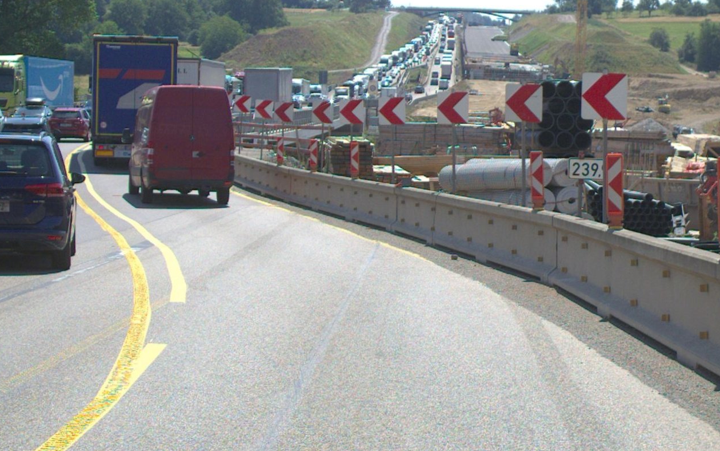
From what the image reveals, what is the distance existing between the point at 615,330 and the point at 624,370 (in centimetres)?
286

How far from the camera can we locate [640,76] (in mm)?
21132

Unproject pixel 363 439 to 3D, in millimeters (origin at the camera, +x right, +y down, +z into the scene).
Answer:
(17, 1137, 10537)

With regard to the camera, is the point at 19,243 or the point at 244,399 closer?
the point at 244,399

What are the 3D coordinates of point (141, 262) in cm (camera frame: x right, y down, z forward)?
(-282, 47, 2540)

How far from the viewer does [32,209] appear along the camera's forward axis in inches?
870

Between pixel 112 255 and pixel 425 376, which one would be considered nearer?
pixel 425 376

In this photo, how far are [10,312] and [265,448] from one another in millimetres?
8356

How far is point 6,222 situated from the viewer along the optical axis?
2225 centimetres

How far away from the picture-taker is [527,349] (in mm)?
15241

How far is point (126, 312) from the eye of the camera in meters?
18.0

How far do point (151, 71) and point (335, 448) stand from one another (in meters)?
50.5

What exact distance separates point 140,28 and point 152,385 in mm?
47715

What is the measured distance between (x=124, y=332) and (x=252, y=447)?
6.16 m

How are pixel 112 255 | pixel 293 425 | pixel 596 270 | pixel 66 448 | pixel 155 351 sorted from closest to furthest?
pixel 66 448
pixel 293 425
pixel 155 351
pixel 596 270
pixel 112 255

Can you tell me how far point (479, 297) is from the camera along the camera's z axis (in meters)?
20.3

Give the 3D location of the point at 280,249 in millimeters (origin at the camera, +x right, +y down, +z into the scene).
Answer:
(-1139, 338, 28324)

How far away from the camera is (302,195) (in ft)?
150

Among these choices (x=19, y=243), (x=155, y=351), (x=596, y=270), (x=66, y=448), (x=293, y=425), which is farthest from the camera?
(x=19, y=243)

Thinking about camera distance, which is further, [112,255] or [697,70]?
[112,255]

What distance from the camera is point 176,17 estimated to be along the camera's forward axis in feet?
197

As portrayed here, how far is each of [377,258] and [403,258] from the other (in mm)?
351

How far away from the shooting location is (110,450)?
1003 cm
